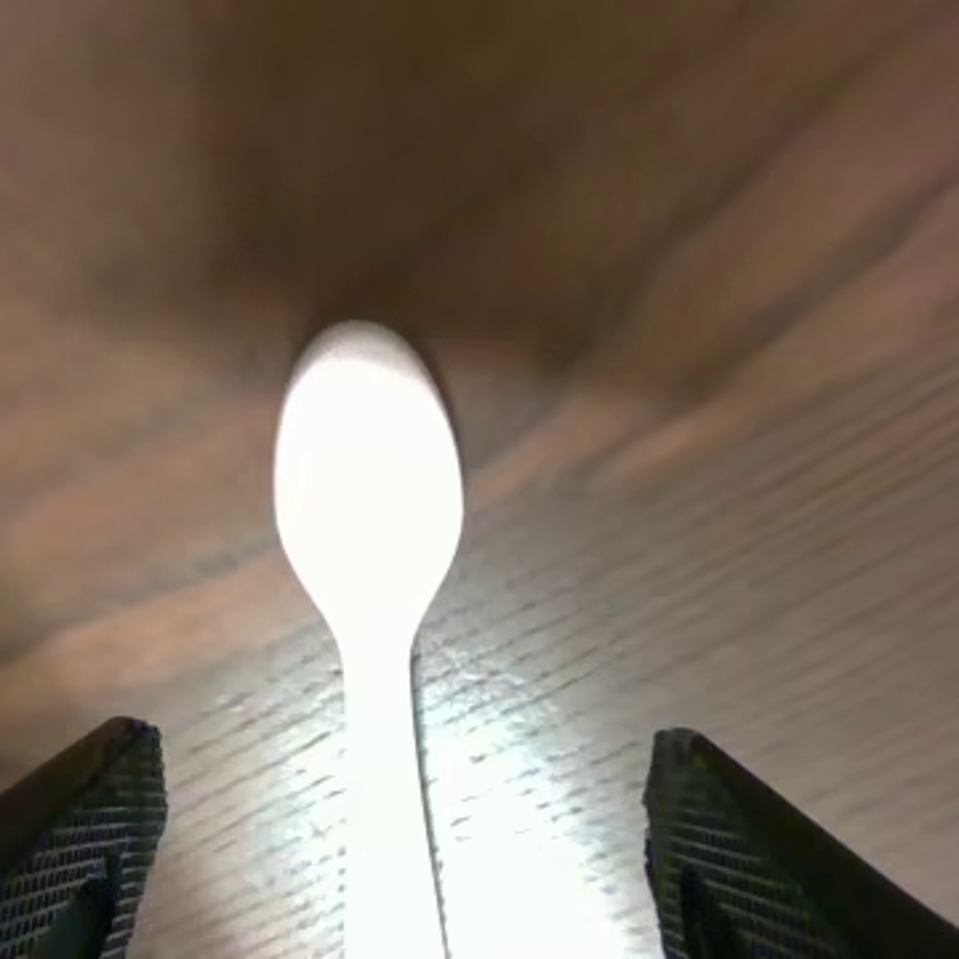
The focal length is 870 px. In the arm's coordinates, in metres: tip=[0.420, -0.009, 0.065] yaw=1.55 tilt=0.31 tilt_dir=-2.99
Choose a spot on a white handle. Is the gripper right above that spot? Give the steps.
White handle: at (403, 893)
Spot straight below the gripper: (420, 617)
Error right in the image ~ -0.003 m
Error up in the image ~ -0.059 m
Image right, in the arm's axes = (cos(yaw), sin(yaw)) = (cos(1.55), sin(1.55)) = (0.021, 1.000)
Image up, in the arm's axes = (-sin(yaw), cos(yaw)) = (-1.000, 0.021)
Move = error right * image right + error up * image up = -0.003 * (0.021, 1.000) + (-0.059) * (-1.000, 0.021) = (0.059, -0.004) m
Target = tip + move = (0.420, -0.009) + (0.059, -0.004) = (0.479, -0.013) m
Distance to move = sqrt(0.059**2 + (-0.004)**2) = 0.059 m
Lined up (within 0.02 m)? 0.059 >= 0.02, so no
